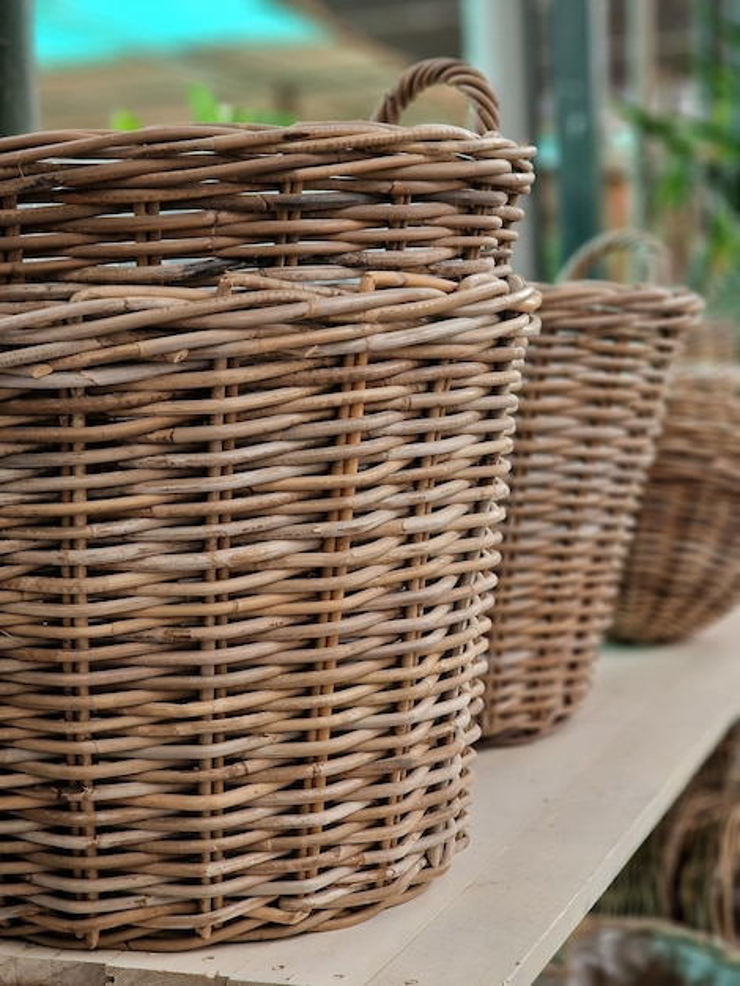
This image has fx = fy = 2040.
true distance the woven rattan basket near (575,481) to the braided handle loop near (441,77): 0.41 m
the surface at (225,150)–the surface at (430,818) distance: 0.55 m
lens-to-woven rattan basket near (575,481) distance: 1.95 m
